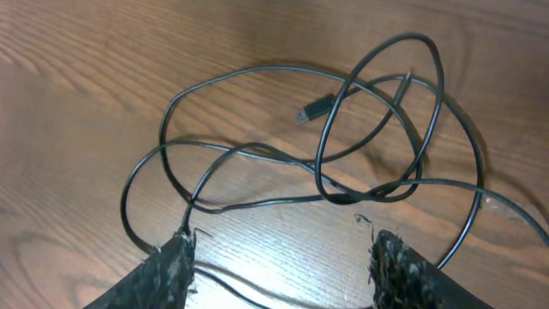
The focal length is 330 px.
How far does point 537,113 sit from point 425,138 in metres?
0.089

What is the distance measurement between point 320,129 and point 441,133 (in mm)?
108

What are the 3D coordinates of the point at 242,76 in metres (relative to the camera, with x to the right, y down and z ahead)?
(-0.035, -0.086, 0.356)

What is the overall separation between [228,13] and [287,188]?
21.0cm

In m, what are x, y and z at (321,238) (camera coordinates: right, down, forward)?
(0.044, 0.079, 0.310)

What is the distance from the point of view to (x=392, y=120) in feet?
0.996

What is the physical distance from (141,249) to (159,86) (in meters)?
0.190

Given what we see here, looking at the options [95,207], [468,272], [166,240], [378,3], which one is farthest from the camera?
[95,207]

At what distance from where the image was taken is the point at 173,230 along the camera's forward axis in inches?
14.16

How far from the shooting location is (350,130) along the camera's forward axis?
1.029 feet

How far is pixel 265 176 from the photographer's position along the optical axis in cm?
33.4

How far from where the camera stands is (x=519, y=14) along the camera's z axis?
0.281 meters

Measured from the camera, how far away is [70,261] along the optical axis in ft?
1.305

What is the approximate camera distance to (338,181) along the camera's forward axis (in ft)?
1.023

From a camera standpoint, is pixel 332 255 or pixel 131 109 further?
pixel 131 109

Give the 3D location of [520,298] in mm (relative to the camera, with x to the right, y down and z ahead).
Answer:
(194, 113, 258)

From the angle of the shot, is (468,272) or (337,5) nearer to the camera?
(468,272)

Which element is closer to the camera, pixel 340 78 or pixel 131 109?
pixel 340 78

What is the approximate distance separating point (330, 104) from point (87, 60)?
1.090 ft

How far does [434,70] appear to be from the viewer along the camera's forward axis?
0.297 metres

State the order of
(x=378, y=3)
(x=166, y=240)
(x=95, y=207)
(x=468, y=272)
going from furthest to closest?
(x=95, y=207) > (x=166, y=240) > (x=378, y=3) > (x=468, y=272)

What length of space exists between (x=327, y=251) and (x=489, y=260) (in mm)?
133

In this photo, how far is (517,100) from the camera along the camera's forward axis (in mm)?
274
